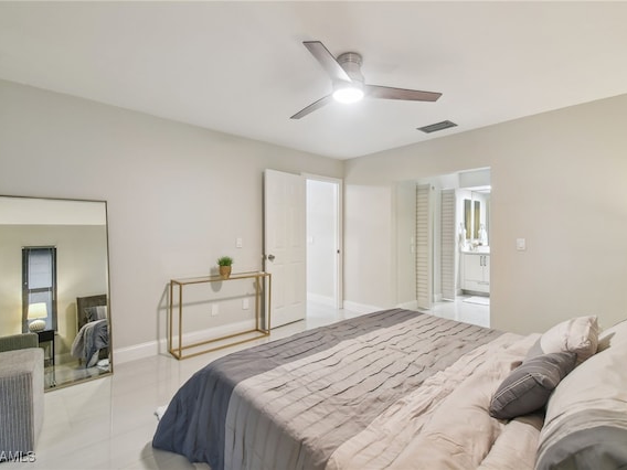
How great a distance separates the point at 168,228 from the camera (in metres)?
3.30

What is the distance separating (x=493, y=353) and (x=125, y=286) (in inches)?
124

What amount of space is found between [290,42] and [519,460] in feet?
7.55

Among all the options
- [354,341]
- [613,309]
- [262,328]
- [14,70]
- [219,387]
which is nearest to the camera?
[219,387]

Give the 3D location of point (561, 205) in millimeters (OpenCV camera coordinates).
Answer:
(2436, -288, 3043)

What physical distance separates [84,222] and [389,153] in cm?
379

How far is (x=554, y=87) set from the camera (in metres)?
2.60

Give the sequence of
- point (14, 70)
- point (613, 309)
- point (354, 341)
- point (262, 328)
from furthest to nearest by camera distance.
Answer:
point (262, 328) > point (613, 309) > point (14, 70) > point (354, 341)

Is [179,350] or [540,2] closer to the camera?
[540,2]

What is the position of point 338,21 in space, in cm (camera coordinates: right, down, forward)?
(14, -124, 180)

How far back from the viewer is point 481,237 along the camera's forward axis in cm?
673

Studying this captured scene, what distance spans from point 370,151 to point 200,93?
2693mm

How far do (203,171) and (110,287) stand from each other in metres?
1.53

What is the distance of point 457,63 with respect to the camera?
2.23 m

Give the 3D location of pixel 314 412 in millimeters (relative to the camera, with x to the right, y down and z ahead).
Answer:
(2, 692, 1204)

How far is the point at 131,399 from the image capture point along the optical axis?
2352 millimetres

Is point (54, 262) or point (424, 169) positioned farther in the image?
point (424, 169)

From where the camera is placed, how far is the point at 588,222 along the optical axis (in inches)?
114

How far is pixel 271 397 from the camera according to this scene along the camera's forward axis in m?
1.29

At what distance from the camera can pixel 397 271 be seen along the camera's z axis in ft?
15.3

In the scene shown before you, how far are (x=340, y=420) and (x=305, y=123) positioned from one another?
300cm

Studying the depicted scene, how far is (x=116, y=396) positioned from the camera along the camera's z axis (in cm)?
240

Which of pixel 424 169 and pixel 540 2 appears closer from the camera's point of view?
pixel 540 2
